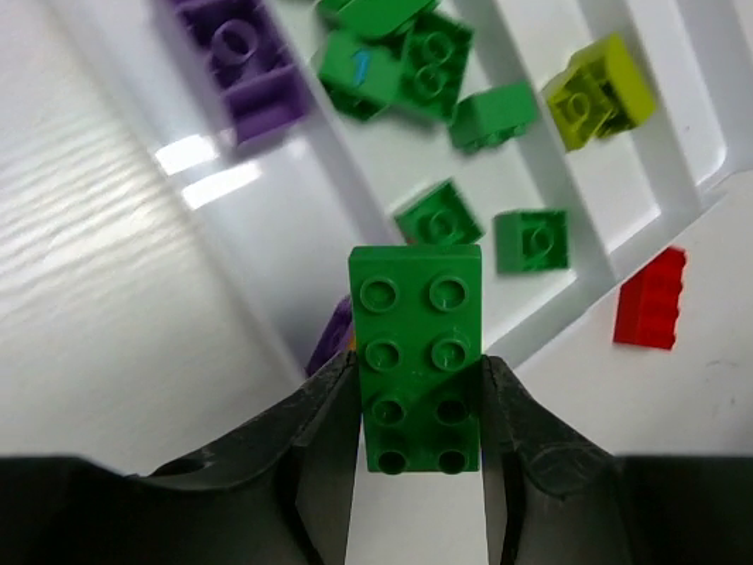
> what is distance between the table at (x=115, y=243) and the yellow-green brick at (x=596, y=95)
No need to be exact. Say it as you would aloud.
twenty-four centimetres
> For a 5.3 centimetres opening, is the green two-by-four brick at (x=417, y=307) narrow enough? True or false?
true
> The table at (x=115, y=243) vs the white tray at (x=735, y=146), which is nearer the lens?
the table
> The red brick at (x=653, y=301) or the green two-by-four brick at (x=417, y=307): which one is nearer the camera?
the green two-by-four brick
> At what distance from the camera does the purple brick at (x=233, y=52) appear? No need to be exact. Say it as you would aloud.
twenty centimetres
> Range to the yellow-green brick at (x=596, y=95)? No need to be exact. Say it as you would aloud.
twenty-nine centimetres
